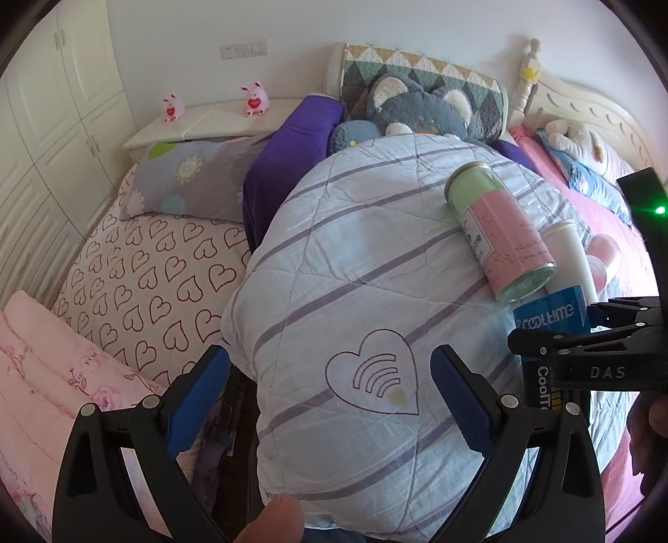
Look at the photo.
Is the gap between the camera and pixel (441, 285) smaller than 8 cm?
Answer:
No
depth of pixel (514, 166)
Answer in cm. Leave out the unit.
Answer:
35.0
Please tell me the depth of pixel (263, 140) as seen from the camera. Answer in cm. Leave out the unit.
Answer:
80.5
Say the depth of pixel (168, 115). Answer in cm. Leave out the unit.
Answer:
98.8
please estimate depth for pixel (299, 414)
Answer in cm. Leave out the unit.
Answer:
15.4
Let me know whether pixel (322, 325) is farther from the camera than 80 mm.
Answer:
Yes
